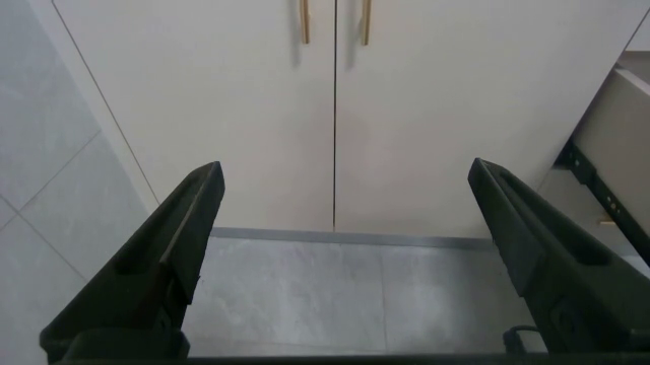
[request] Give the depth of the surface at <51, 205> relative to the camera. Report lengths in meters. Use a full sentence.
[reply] The surface at <51, 205> sits 0.514 m from the camera.
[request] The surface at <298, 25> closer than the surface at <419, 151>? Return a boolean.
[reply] true
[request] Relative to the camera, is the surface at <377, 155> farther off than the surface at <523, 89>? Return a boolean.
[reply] true
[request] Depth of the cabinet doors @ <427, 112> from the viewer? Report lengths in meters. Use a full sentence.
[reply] The image puts the cabinet doors @ <427, 112> at a depth of 0.548 m.
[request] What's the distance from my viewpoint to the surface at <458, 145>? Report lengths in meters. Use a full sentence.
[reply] The depth of the surface at <458, 145> is 0.591 m.
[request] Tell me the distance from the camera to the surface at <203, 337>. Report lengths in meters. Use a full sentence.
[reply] From where the picture was taken, the surface at <203, 337> is about 0.730 m away.
